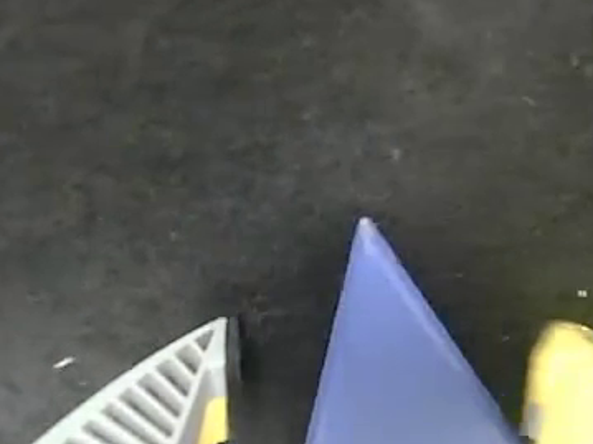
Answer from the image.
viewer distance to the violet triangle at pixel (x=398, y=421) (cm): 12
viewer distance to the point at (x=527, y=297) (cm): 11
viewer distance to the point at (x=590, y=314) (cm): 12
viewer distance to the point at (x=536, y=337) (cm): 12
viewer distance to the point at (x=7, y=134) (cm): 10
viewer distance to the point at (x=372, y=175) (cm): 11
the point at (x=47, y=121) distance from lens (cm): 10
